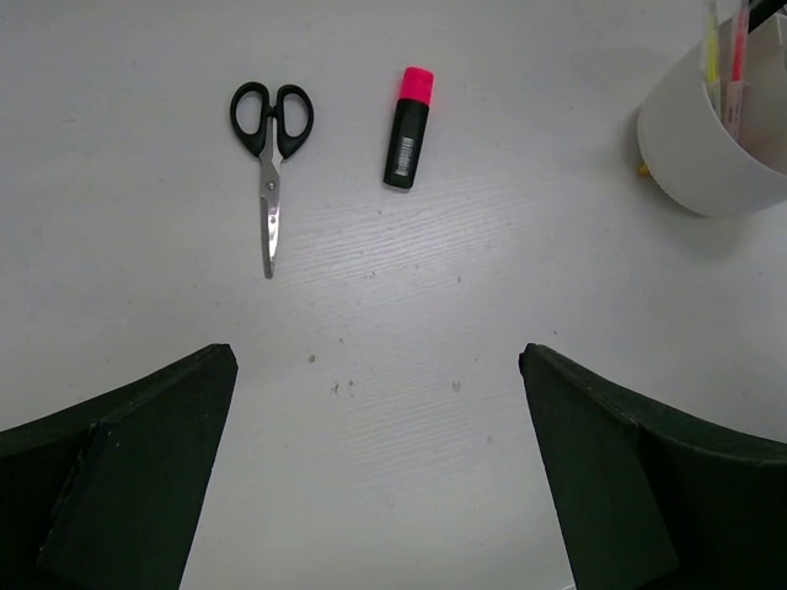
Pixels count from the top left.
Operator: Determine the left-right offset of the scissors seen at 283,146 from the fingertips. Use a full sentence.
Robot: The lateral shift required before the jaws line up with the scissors seen at 283,146 is 3.2 inches left.
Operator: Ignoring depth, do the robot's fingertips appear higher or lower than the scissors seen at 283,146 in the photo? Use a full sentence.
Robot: In the photo, the robot's fingertips appear lower than the scissors seen at 283,146.
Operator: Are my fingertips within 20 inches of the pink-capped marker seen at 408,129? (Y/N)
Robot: Y.
